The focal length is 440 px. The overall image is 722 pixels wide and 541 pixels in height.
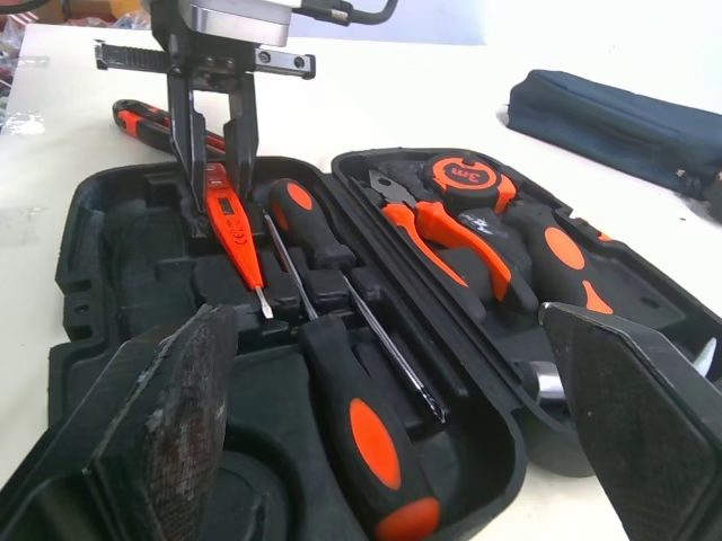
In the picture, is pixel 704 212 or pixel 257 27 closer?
pixel 257 27

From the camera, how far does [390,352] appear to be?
7.49 inches

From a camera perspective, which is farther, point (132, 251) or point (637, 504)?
point (132, 251)

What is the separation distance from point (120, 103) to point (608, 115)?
47.7 centimetres

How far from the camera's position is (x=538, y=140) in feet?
1.69

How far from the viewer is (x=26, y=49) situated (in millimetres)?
487

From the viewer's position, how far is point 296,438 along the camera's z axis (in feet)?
0.49

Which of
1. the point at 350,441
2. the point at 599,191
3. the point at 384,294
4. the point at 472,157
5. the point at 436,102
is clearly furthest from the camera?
the point at 436,102

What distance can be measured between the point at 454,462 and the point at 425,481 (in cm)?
3.1

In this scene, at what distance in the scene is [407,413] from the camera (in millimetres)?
175

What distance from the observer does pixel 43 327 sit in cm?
19.7

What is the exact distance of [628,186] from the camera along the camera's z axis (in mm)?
452

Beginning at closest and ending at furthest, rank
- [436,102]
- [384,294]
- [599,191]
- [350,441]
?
[350,441]
[384,294]
[599,191]
[436,102]

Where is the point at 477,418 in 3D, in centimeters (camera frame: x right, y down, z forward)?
(4.4, 5.6, 16.8)

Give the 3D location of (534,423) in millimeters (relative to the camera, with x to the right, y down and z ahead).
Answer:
(64, 56, 163)

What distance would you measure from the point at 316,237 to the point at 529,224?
0.14 metres

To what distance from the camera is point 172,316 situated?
20.2 centimetres

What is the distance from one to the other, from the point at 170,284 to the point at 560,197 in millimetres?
347

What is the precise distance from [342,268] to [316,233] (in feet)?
0.09

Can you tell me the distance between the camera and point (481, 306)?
0.21m

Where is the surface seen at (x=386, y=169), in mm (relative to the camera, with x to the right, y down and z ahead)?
(18, -76, 325)

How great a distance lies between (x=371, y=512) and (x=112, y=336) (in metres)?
0.12
